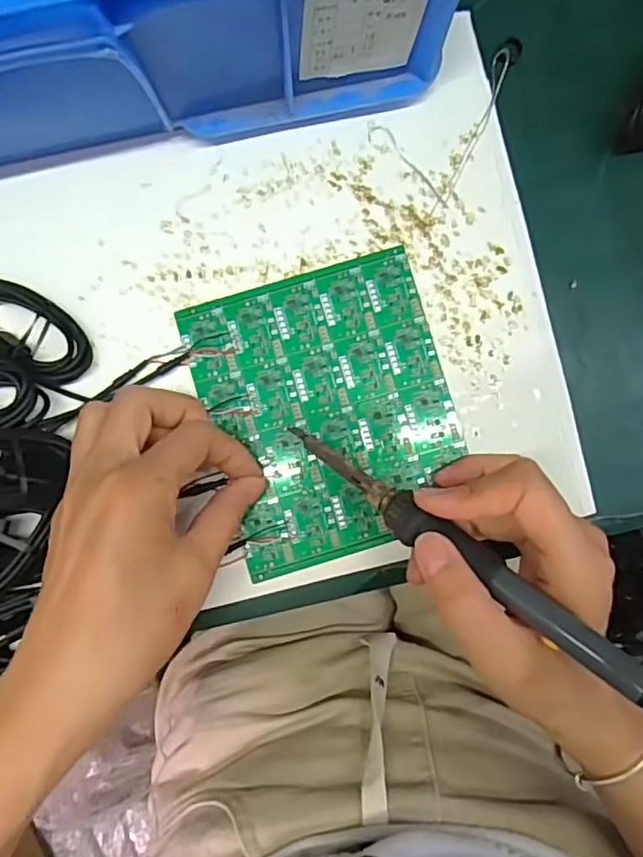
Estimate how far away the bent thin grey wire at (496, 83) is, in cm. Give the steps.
Edges: (389, 139), (522, 46)
Real size: about 8.5 cm
Size in pixels = sqrt((522 - 389)^2 + (139 - 46)^2) = 162 px
Focal length: about 600 px
Distance from the camera = focal length * real size / size in pixels = 600 * 8.5 / 162 = 31.5 cm
